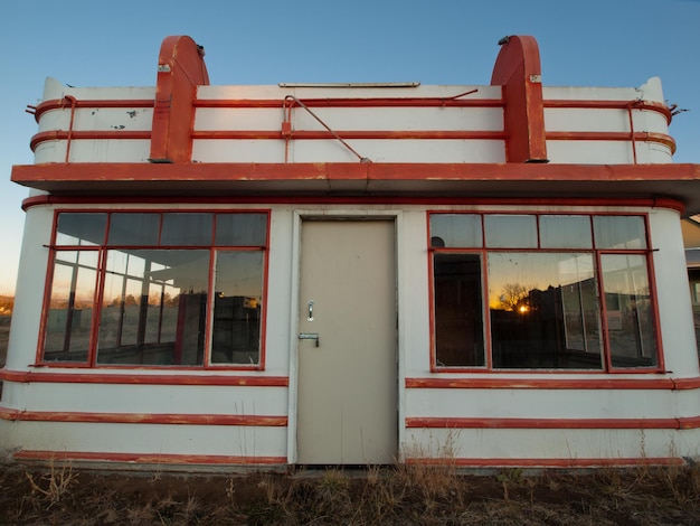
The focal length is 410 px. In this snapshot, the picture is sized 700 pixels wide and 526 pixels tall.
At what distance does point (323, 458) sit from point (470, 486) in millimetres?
1553

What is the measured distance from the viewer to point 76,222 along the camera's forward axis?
4.95 meters

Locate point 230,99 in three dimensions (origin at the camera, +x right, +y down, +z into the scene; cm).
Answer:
(-153, -210, 530)

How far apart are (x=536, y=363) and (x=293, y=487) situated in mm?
2932

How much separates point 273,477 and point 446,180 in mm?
3627

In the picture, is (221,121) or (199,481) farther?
(221,121)

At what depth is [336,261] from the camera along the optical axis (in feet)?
16.0

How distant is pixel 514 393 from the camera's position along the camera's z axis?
14.9ft

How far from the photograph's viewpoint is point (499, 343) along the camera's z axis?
4707mm

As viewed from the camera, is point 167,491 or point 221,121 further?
point 221,121

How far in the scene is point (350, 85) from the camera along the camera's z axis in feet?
17.5

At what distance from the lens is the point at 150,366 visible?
464 cm

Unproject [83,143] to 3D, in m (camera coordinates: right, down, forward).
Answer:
(-3.33, -1.49, 5.15)

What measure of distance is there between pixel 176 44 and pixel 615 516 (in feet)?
21.9

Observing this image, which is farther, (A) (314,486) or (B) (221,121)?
(B) (221,121)

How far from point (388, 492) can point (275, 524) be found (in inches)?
41.9

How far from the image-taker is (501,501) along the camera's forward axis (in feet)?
12.5

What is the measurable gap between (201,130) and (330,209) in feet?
6.59

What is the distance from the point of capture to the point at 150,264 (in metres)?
4.88

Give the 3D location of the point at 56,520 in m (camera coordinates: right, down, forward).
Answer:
(-2.52, 2.21, 3.54)

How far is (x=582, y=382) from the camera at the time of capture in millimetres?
4539
